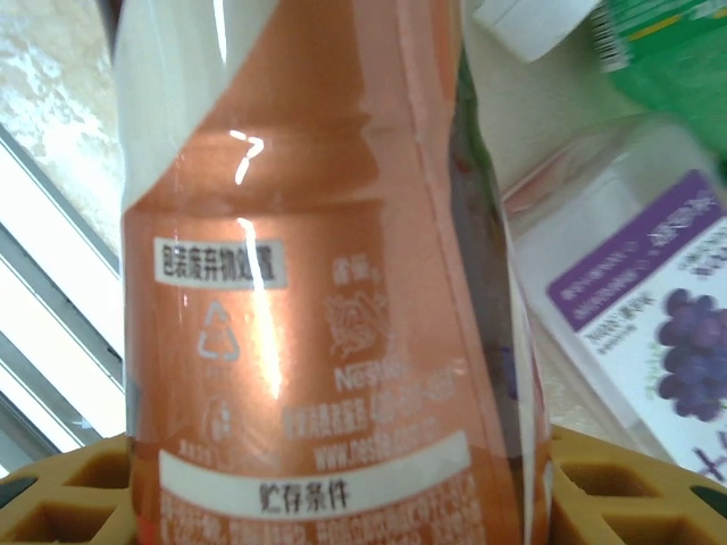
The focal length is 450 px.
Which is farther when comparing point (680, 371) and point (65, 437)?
point (65, 437)

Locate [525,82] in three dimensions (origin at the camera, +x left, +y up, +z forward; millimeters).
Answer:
(-55, 63, 149)

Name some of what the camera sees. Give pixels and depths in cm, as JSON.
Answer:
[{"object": "orange-brown bottle", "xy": [318, 284], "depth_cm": 4.7}]

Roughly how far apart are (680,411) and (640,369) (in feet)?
0.066

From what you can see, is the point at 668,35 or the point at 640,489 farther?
the point at 668,35

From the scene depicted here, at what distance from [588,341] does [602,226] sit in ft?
0.107

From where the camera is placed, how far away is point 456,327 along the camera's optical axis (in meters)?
0.052

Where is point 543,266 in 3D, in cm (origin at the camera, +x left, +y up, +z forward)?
(-5.0, 0.1, 12.3)

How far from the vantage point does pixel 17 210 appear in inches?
5.96

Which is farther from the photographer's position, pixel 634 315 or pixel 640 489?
pixel 634 315

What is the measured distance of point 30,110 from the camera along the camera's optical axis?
5.57 inches

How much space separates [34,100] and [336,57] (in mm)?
141

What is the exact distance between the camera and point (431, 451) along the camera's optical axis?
0.160ft

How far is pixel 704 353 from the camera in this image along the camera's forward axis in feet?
0.423

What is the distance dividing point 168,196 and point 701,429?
160mm

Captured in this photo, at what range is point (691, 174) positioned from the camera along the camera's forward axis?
0.118 m

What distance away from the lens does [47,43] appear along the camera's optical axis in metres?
0.138

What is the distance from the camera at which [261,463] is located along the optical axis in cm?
4.7
